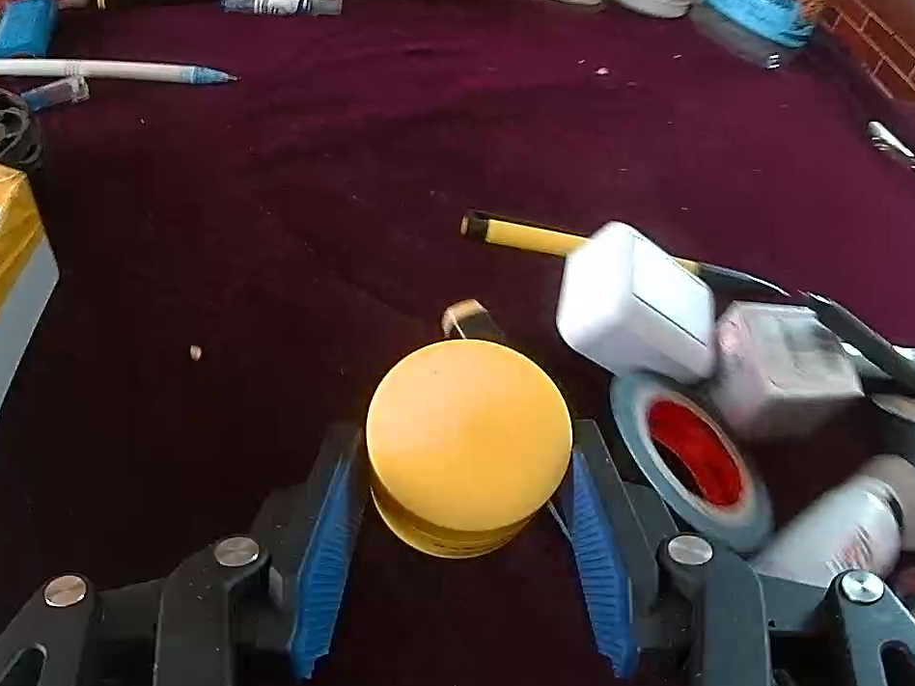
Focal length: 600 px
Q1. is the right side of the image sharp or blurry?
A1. somewhat blurry

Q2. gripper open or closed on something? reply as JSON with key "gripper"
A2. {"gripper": "closed on an object"}

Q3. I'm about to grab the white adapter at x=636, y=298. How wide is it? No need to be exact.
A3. 2 in

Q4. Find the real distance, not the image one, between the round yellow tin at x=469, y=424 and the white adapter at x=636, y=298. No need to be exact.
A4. 3 in

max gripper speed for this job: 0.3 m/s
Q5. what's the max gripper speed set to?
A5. 0.3 m/s

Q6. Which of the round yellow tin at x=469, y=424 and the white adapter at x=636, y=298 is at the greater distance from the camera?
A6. The white adapter

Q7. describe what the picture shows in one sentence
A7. A gripper with blue finger pads holds a round yellow object over a dark maroon cloth, with pens, a roll of tape, a white block-shaped item and other small things scattered around.

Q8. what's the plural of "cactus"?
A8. cacti or cactuses

